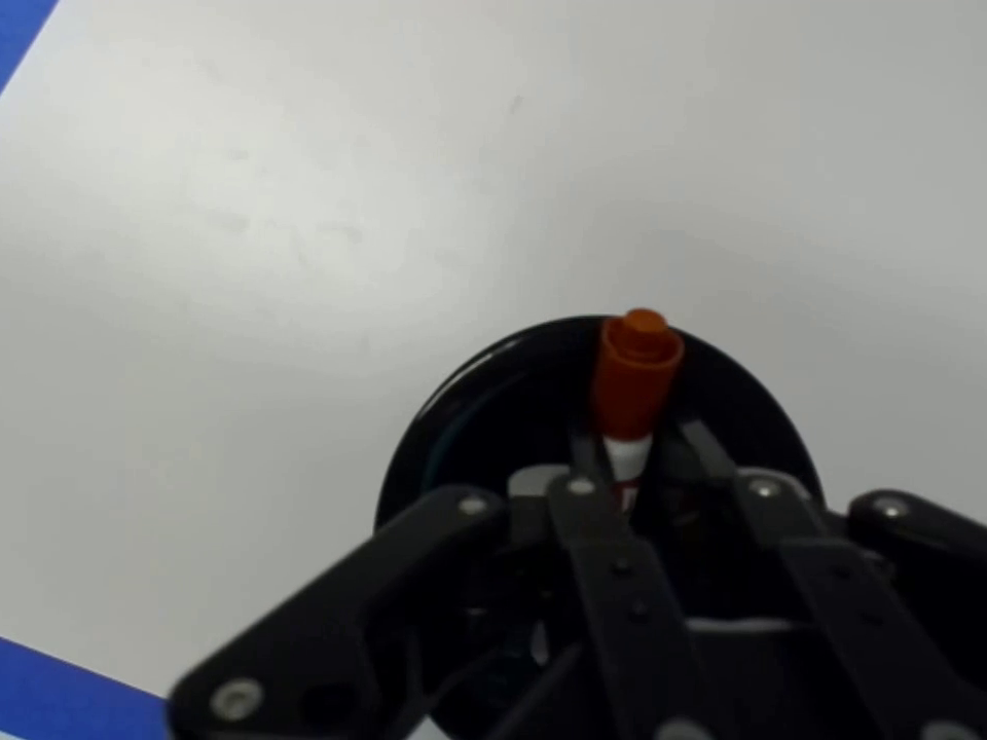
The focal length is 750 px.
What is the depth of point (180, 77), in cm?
26.5
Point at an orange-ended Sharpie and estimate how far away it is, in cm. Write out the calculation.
Pixel: (634, 395)
Edge pixels: (590, 393), (659, 417)
Size in pixels = √((659 − 590)² + (417 − 393)²) = 73 px
Physical size ≈ 1.5 cm
Distance = focal length × physical size / size in pixels = 750 × 1.5 / 73 = 15.4 cm
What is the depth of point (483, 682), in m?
0.178
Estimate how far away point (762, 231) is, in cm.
28.2
